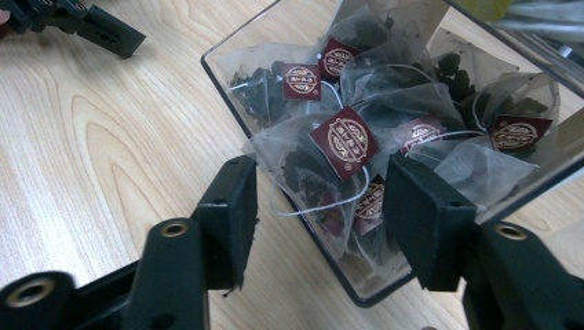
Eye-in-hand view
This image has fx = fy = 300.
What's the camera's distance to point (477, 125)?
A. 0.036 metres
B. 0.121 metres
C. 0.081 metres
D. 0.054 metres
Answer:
B.
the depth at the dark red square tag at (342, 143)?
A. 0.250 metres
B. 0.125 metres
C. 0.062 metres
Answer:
B.
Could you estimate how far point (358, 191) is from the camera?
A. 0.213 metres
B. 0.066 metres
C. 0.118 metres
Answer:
C.
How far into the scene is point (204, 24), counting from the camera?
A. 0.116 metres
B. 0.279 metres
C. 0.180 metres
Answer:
B.
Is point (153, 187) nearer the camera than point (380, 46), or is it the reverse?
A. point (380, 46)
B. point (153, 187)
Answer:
A.
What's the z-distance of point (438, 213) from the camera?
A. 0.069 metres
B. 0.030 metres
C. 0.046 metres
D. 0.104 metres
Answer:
A.
